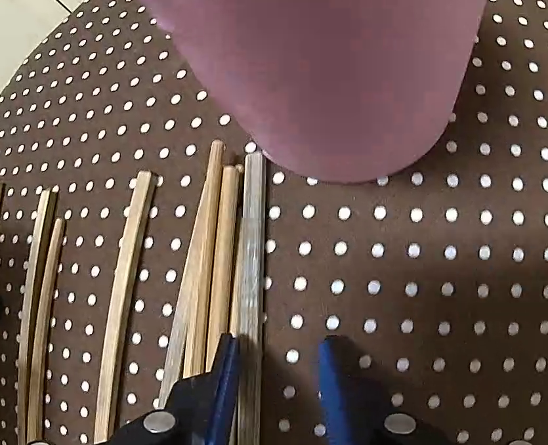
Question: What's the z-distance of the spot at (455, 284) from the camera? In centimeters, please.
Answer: 11.5 cm

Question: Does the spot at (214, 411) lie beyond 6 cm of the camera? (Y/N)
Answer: Y

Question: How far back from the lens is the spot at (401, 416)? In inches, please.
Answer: 3.1 in

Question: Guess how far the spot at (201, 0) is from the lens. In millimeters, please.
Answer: 54 mm

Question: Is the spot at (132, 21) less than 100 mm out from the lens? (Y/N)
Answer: N

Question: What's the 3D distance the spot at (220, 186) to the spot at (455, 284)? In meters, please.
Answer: 0.085 m

